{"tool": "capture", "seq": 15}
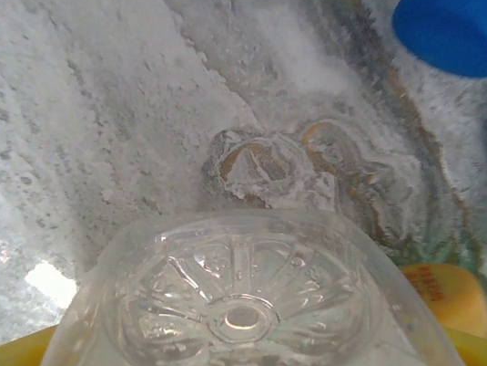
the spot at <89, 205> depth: 3.9 inches
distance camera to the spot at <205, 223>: 4.2 inches
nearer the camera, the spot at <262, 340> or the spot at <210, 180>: the spot at <262, 340>
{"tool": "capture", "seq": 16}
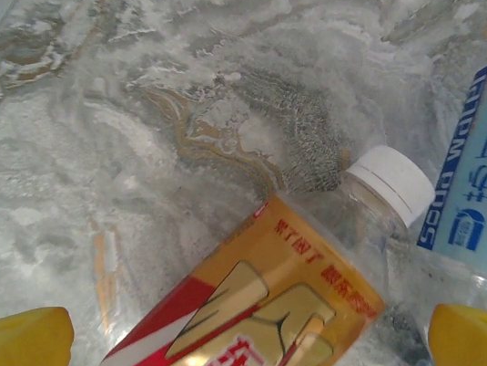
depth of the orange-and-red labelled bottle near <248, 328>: 4.2 inches
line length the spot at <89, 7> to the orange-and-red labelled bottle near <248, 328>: 6.4 inches
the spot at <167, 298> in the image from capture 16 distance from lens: 4.9 inches
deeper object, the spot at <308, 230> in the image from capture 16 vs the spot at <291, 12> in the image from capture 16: the spot at <291, 12> in the image from capture 16
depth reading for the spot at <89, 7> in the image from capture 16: 6.8 inches
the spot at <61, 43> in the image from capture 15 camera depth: 3.6 inches
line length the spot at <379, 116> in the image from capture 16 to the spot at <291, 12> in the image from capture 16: 2.5 inches
